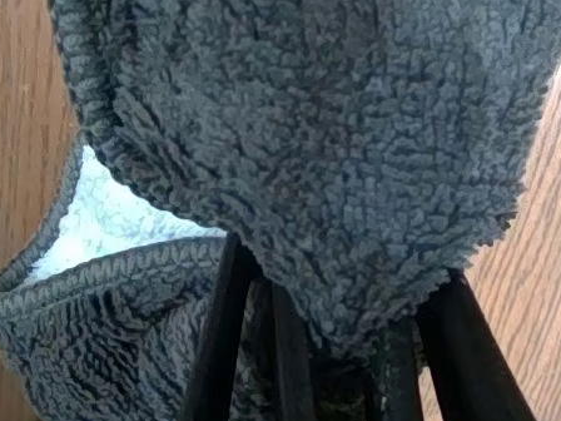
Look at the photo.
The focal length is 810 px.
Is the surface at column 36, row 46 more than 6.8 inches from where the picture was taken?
yes
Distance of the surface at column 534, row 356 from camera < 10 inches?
no
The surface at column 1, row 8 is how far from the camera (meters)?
0.412 meters
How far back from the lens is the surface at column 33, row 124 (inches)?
17.1 inches
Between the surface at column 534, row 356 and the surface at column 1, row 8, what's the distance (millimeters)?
359 millimeters
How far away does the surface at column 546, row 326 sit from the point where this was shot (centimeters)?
47.7 centimeters
